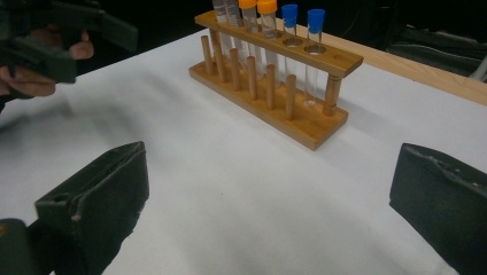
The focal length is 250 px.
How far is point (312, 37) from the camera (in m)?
0.26
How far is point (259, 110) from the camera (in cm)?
31.1
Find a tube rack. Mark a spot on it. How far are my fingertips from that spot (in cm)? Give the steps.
Where the fingertips would meet: pixel (262, 151), depth: about 11.2 cm
Tube rack: pixel (308, 123), depth: about 28.7 cm
Forward = object depth - fingertip depth = 28.7 - 11.2 = 17.5 cm
Right of the fingertips: about 6.6 cm
Down from the fingertips: about -2.3 cm
Distance = sqrt(forward^2 + right^2 + down^2) = sqrt(17.5^2 + 6.6^2 + (-2.3)^2) = 18.8 cm
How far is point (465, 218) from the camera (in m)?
0.06
